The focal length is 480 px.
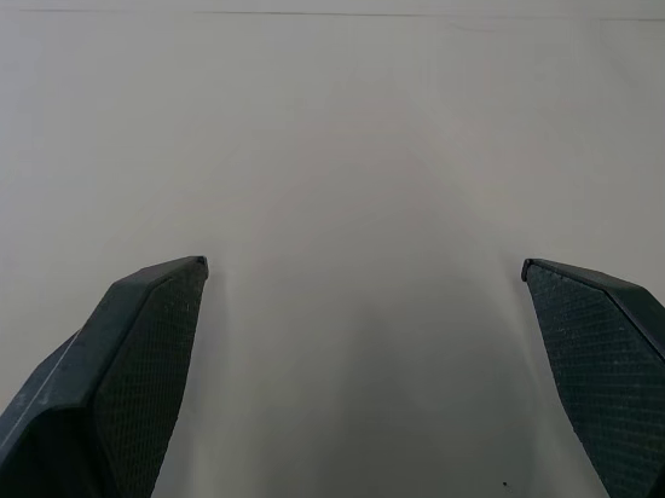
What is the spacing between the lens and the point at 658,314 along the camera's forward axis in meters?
0.069

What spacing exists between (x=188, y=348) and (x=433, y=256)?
64mm

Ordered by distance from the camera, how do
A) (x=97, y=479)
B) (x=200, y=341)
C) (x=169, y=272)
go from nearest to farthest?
1. (x=97, y=479)
2. (x=169, y=272)
3. (x=200, y=341)

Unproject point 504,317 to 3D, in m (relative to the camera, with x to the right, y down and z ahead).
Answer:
(0.039, 0.015, 0.108)

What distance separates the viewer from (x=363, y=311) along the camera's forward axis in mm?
109

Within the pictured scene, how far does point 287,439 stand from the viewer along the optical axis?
0.299 feet

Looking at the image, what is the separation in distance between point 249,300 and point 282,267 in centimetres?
1.2

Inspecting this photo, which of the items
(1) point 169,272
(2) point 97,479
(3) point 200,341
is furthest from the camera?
(3) point 200,341

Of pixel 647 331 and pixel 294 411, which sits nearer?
pixel 647 331

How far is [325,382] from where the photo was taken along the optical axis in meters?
0.098

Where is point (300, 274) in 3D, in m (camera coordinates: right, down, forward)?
(-0.008, 0.006, 0.116)

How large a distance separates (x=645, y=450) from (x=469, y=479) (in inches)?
1.29

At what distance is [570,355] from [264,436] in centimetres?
5.7

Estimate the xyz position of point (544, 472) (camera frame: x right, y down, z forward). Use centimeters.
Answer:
(3.9, 4.1, 8.9)

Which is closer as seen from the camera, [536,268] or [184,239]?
[536,268]

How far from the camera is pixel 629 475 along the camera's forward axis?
0.067 meters

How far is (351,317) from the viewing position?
108 millimetres

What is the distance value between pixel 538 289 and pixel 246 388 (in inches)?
2.41

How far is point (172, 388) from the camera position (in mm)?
78

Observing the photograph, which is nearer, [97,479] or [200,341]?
[97,479]

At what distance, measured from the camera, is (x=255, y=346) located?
0.103m

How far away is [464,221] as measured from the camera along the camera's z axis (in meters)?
0.128

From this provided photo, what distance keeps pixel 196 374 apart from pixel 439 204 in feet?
0.252
